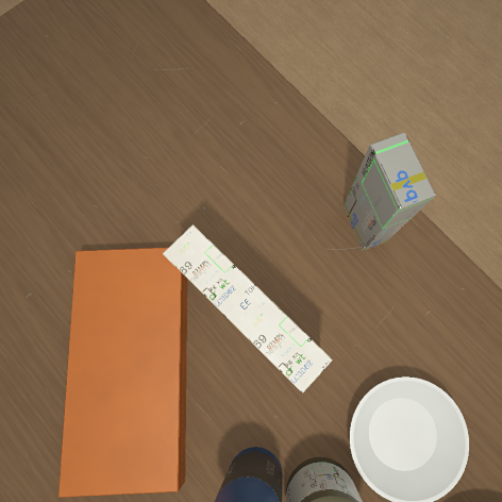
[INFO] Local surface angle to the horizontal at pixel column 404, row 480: 47°
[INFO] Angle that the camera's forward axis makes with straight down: 13°
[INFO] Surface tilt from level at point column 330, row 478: 90°
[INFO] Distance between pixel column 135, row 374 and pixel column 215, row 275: 13.9 centimeters
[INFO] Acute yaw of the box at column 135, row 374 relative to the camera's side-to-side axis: 89°
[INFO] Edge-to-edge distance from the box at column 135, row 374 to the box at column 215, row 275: 0.8 centimeters
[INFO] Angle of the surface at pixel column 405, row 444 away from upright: 90°
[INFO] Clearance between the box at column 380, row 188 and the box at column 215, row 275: 10.4 centimeters
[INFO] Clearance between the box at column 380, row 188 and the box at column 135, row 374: 16.5 centimeters
